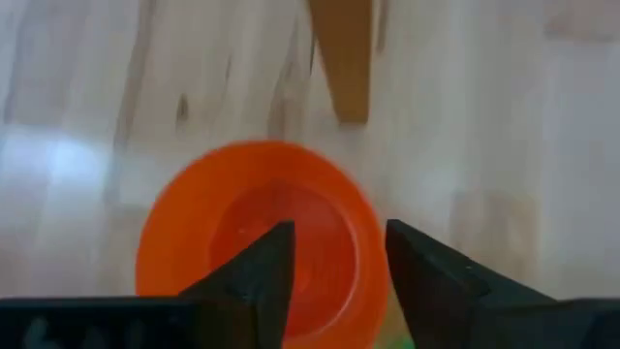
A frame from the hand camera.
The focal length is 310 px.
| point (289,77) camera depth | 8 inches |
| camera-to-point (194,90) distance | 8 inches |
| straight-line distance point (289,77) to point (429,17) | 4 inches |
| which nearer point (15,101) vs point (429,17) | Point (429,17) |
